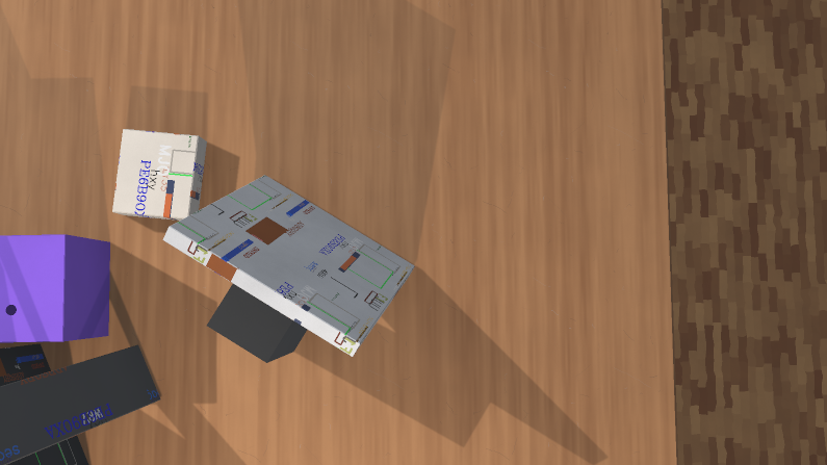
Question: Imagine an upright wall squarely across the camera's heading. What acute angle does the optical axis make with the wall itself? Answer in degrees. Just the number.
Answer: 5

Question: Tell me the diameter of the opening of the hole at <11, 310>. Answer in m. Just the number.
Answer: 0.007

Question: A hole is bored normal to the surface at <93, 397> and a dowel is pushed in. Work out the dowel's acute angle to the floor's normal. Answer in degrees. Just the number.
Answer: 70

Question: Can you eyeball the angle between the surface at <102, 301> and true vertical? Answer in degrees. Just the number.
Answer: 0

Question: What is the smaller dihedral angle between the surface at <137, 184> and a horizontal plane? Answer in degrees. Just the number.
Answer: 0

